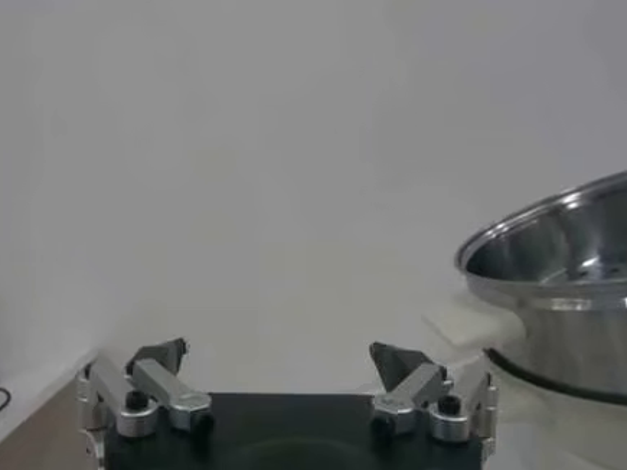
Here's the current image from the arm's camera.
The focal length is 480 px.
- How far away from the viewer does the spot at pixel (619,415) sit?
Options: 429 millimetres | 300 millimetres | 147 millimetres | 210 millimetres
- 300 millimetres
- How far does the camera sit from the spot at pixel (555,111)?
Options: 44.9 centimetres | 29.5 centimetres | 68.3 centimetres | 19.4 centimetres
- 68.3 centimetres
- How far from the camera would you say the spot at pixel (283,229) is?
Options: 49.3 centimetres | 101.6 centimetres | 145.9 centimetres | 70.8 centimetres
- 70.8 centimetres
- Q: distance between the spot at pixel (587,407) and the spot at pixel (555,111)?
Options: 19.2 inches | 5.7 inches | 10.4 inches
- 19.2 inches
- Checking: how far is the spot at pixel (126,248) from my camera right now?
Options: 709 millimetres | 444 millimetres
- 709 millimetres
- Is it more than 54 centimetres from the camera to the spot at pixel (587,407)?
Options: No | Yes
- No
